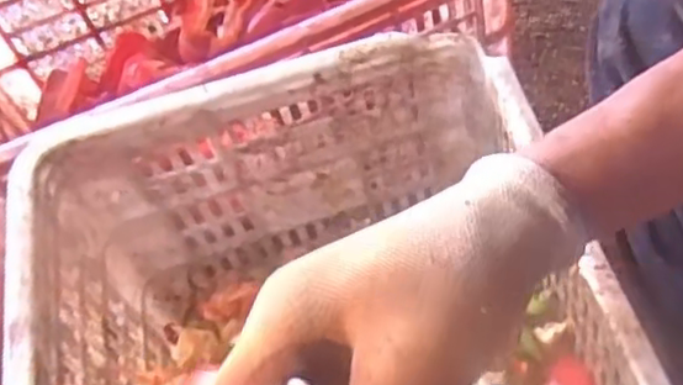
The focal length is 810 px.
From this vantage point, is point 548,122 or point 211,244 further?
point 548,122

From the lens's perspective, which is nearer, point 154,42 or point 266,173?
point 266,173

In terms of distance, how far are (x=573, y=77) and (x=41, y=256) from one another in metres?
0.63

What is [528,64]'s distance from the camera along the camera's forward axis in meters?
0.90

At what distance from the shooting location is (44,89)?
3.064ft

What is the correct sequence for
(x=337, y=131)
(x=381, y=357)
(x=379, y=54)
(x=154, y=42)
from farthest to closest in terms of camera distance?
(x=154, y=42), (x=337, y=131), (x=379, y=54), (x=381, y=357)

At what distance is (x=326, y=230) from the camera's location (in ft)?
2.58

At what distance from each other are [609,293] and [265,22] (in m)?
0.57

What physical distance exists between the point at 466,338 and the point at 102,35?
29.56 inches

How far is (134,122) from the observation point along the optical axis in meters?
0.61

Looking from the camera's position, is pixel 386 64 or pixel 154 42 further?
pixel 154 42

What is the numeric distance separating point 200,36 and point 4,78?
21.8cm

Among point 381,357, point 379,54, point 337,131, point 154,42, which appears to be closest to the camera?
point 381,357

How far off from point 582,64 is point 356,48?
17.86 inches

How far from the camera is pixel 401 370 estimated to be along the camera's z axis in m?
0.26

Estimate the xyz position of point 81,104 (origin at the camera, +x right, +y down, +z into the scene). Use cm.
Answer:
(-26.2, -9.5, 89.9)

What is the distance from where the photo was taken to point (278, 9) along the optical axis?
92.3 centimetres

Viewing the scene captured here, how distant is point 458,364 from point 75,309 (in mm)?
401

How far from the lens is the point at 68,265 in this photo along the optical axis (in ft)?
2.01

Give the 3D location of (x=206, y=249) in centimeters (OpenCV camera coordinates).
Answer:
(-11.3, 4.8, 74.9)

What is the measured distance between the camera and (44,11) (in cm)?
88.1

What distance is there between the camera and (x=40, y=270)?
0.56m

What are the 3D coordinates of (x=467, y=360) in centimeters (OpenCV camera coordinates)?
(4.2, 5.5, 26.6)
